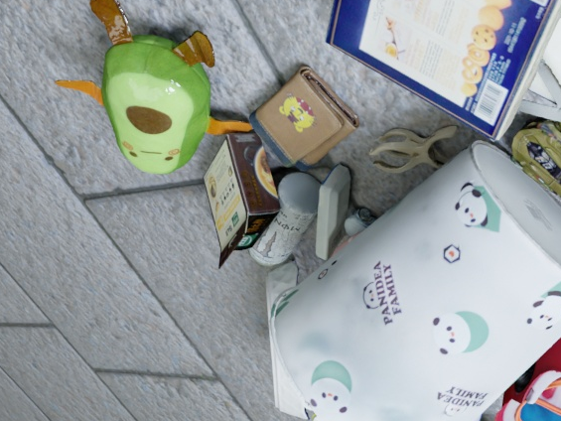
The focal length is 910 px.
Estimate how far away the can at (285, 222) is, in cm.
111.5
